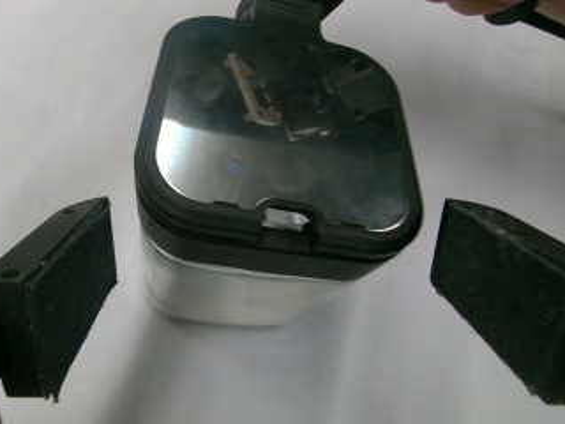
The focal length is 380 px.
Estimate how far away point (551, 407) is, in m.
0.17
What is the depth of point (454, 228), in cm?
9.3
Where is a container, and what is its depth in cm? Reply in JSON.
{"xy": [276, 186], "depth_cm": 9.4}
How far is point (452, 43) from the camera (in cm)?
28.9
